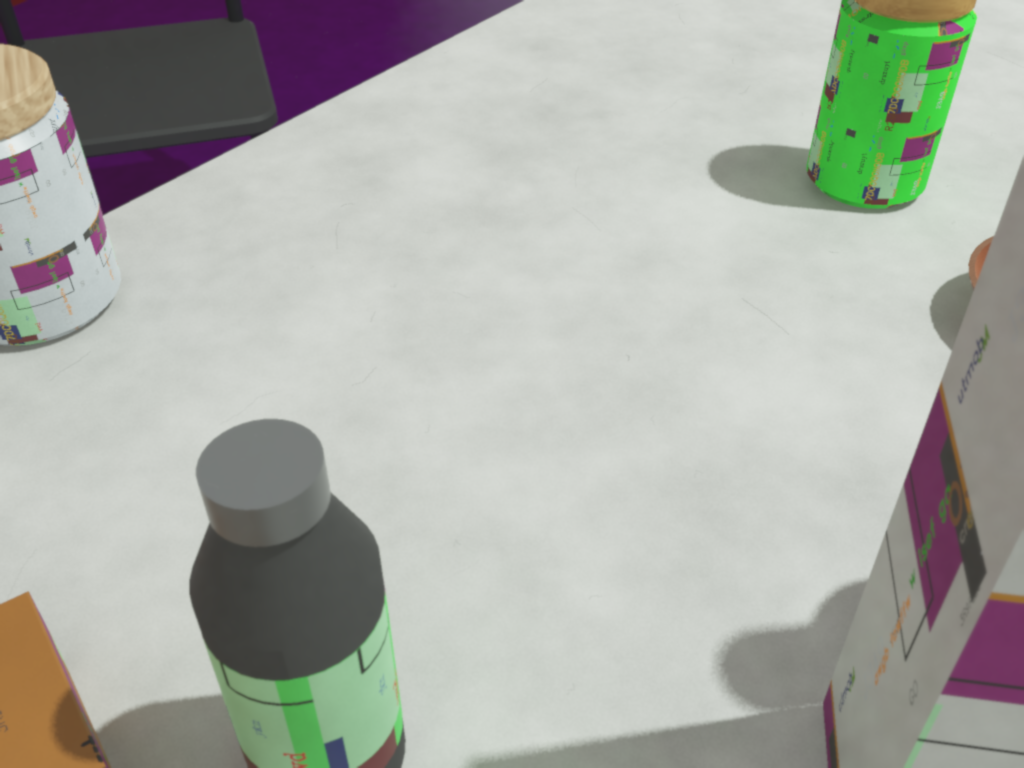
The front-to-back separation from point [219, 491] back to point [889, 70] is 11.0 inches.
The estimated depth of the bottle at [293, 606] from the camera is 9.8 inches.
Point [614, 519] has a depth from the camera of 15.9 inches.
